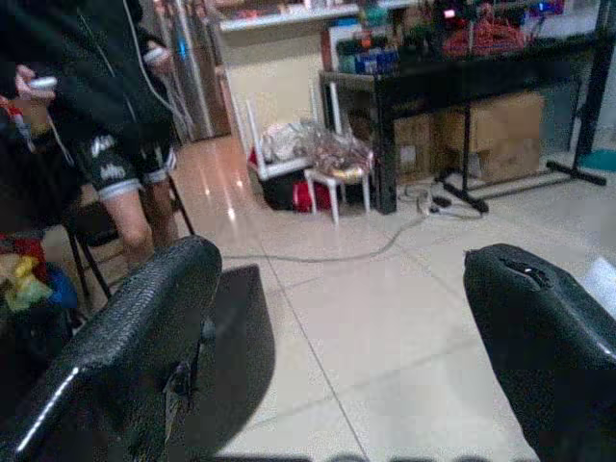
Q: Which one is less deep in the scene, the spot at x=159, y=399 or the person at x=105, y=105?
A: spot at x=159, y=399
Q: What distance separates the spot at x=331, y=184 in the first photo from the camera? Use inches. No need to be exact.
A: 75
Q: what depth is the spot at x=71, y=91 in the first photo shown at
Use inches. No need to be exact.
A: 41
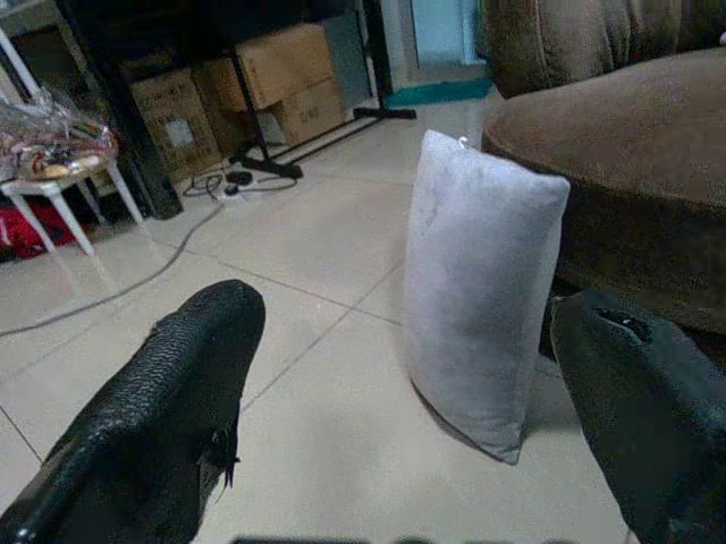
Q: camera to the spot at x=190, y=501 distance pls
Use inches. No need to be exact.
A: 3
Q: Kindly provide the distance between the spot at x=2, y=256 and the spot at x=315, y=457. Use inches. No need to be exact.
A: 56
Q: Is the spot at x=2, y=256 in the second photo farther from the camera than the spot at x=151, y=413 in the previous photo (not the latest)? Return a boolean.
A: True
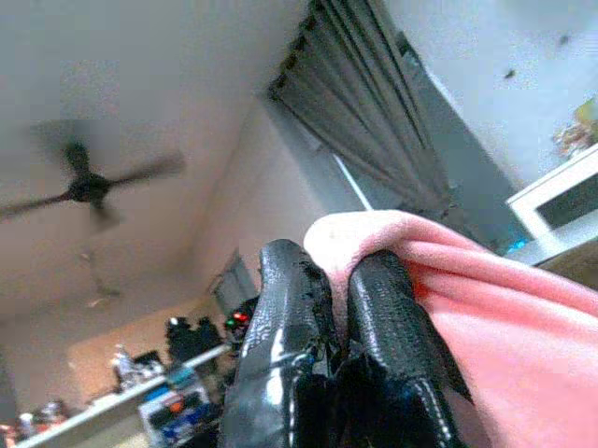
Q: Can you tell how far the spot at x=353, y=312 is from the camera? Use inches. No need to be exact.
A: 3
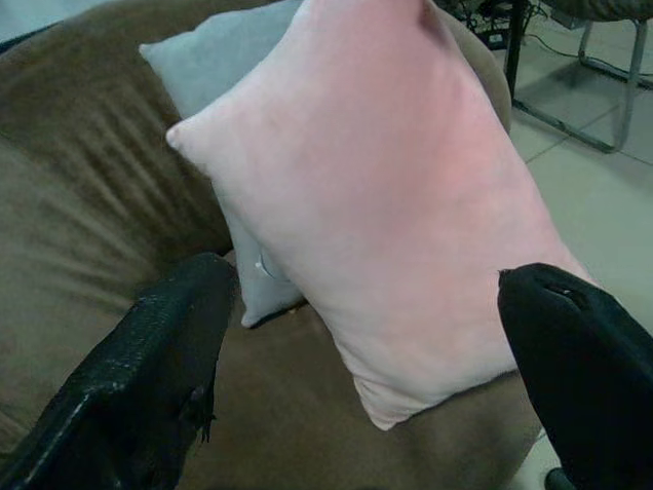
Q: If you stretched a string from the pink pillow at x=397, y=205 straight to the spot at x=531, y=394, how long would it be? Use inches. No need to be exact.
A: 11
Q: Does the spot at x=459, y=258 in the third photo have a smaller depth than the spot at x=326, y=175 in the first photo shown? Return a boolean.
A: True
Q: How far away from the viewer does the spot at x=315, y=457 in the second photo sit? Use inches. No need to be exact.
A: 28
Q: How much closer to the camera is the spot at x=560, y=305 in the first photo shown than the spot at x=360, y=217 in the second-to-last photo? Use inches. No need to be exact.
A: 1
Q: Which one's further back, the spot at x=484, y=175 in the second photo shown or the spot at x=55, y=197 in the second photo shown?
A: spot at x=55, y=197 in the second photo shown
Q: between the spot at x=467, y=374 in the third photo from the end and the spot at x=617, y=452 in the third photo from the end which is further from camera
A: spot at x=467, y=374 in the third photo from the end
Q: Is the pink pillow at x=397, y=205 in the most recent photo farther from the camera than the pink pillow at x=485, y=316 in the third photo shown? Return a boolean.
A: True
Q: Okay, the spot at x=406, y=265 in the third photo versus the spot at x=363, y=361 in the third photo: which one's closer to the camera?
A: spot at x=363, y=361 in the third photo
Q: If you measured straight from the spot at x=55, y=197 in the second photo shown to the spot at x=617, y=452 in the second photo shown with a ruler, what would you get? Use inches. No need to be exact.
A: 63
